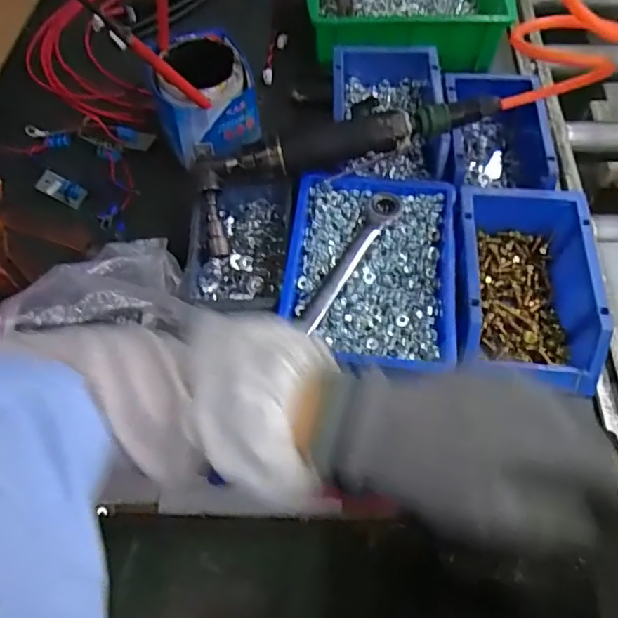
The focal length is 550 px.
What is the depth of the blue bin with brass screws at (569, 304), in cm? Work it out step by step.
Edges: (560, 191), (560, 388)
Physical size ≈ 17.8 cm
Size in pixels = 388 - 191 = 197 px
Depth = focal length * physical size / size in pixels = 550 * 17.8 / 197 = 49.7 cm
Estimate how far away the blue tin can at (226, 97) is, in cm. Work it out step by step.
Edges: (183, 34), (222, 158)
Physical size ≈ 13.6 cm
Size in pixels = sqrt((222 - 183)^2 + (158 - 34)^2) = 130 px
Depth = focal length * physical size / size in pixels = 550 * 13.6 / 130 = 57.5 cm
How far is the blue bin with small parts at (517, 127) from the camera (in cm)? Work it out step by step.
Edges: (513, 75), (513, 187)
Physical size ≈ 11.7 cm
Size in pixels = 187 - 75 = 112 px
Depth = focal length * physical size / size in pixels = 550 * 11.7 / 112 = 57.5 cm
